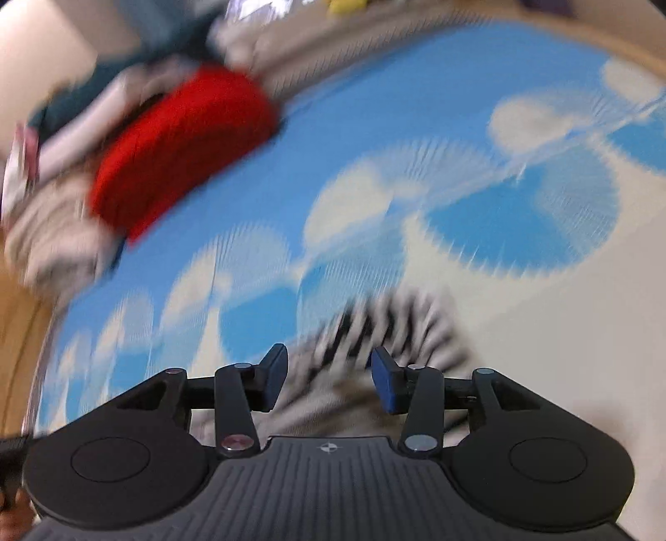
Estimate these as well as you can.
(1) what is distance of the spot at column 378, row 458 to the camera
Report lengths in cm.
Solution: Estimated at 5 cm.
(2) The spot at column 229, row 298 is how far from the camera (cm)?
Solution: That's 43 cm.
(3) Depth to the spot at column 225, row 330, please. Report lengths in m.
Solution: Somewhere near 0.40 m.
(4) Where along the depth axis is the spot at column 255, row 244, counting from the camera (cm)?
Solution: 48 cm.
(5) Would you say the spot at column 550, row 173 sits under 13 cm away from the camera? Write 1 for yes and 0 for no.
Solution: 0
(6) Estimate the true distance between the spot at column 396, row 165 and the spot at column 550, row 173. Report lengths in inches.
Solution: Approximately 9 in.
